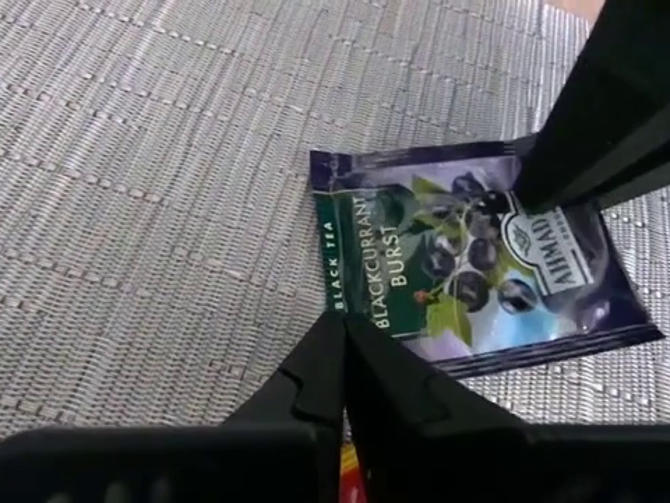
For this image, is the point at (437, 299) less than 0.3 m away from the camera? Yes
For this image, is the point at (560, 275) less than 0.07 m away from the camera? No
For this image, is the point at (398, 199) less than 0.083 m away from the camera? No
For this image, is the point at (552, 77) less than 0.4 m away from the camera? Yes
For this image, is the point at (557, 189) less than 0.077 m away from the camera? No
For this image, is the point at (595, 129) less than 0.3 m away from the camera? Yes
